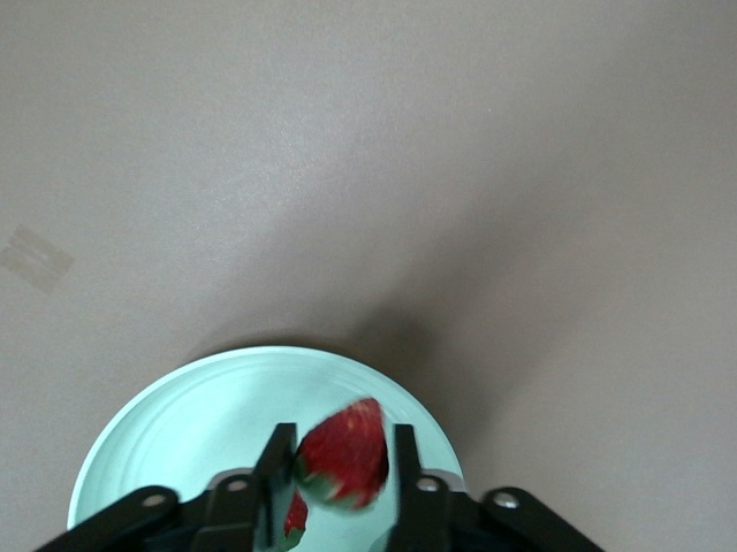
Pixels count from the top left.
### How wide is the strawberry where the fingers would close on it?
A: 2.9 centimetres
B: 1.4 centimetres
C: 12.8 centimetres
D: 6.1 centimetres
A: 2.9 centimetres

### How far is the mint-green plate from where the picture was taken?
A: 23.2 centimetres
B: 32.9 centimetres
A: 23.2 centimetres

### Find the distance between the strawberry and the camera.
A: 21.2 centimetres
B: 32.9 centimetres
C: 51.0 centimetres
D: 13.7 centimetres
D: 13.7 centimetres

